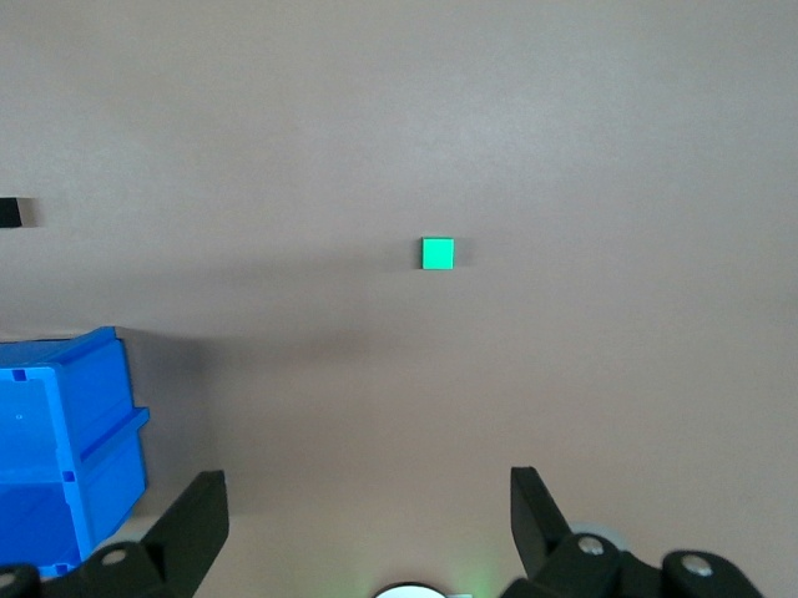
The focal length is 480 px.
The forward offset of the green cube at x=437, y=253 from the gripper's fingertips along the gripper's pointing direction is 406 millimetres.
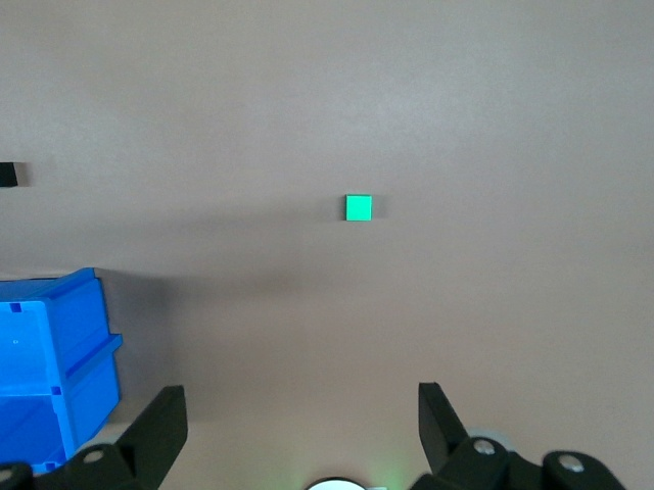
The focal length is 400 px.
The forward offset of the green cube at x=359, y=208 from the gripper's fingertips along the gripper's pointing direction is 406 millimetres.
